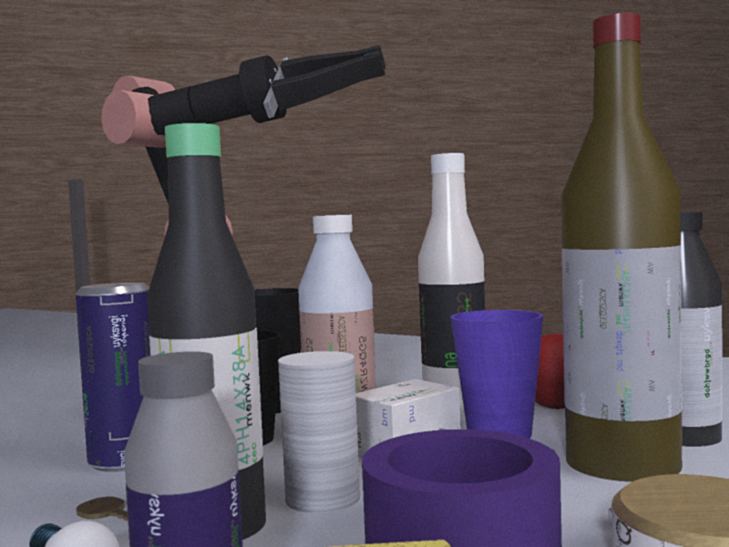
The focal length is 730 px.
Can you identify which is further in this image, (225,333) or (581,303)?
(581,303)

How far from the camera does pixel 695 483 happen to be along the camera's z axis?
0.370m

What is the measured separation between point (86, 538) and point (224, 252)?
158 mm

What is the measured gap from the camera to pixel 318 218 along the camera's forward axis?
1.818 ft

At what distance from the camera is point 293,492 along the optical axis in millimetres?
445

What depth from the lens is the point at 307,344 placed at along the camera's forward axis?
0.554m

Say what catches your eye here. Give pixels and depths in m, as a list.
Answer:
- key [102,508]: 0.452 m
- box [405,411]: 0.516 m
- bottle [621,279]: 0.461 m
- can [111,366]: 0.520 m

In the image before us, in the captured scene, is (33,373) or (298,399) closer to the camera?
(298,399)

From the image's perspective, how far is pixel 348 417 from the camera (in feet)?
1.458

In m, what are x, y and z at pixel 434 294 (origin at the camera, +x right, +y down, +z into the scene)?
(0.062, 0.019, 0.651)

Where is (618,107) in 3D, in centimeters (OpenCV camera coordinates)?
(16.5, -10.8, 47.4)

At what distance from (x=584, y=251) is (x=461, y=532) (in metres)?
0.216

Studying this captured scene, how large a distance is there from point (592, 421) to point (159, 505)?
30.2cm

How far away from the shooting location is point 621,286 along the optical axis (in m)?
0.461

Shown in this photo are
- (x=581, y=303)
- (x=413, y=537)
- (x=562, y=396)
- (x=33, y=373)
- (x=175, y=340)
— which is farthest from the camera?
(x=33, y=373)

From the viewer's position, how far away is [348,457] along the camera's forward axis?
44.5 cm

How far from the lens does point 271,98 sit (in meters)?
0.762

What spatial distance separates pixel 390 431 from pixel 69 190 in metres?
2.513
